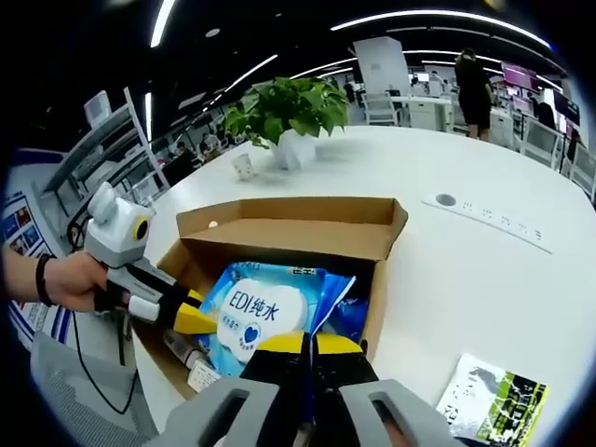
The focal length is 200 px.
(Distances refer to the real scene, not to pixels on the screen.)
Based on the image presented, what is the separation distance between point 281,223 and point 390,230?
0.164 meters

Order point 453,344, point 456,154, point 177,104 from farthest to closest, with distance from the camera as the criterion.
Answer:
1. point 177,104
2. point 456,154
3. point 453,344

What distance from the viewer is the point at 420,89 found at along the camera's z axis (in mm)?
3187

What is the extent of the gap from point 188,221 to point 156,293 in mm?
161

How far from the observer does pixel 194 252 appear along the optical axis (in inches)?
10.89

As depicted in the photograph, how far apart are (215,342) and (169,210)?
0.831 m

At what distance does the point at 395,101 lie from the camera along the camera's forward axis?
2.269m

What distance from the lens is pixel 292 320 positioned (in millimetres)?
127

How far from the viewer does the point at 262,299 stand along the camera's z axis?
154mm

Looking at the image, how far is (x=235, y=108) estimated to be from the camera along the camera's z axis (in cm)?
46.9

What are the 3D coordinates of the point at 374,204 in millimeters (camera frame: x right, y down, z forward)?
(98, -50, 271)

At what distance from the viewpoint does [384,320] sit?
0.186 metres

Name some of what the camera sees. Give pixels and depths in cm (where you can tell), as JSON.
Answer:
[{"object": "shoe box", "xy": [298, 228]}, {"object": "printed leaflet", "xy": [494, 396]}, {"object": "table", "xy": [466, 270], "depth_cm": 18.9}]

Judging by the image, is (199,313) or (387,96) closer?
(199,313)

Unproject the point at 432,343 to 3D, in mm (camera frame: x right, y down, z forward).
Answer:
(125, 104, 148)

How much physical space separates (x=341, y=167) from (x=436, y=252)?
36.3 cm

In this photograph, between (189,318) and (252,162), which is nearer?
(189,318)

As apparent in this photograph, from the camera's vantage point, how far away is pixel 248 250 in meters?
0.202
